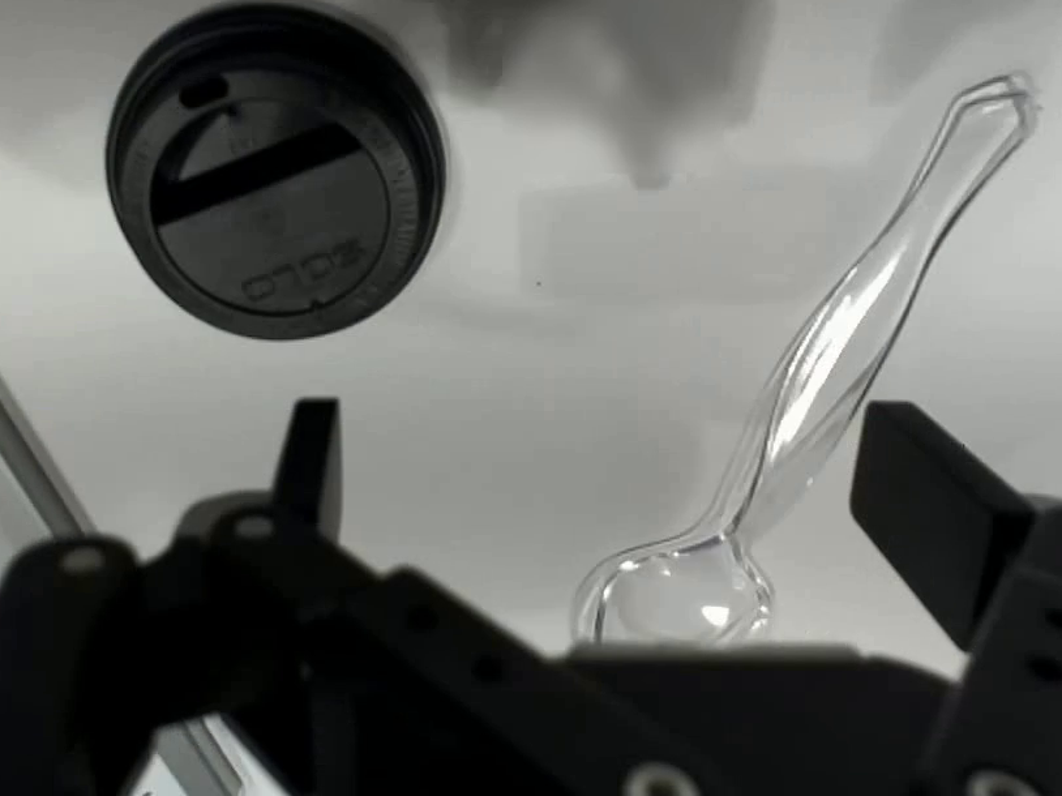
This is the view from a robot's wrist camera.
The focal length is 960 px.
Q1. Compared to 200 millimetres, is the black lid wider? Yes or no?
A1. no

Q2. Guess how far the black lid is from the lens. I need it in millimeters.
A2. 205 millimetres

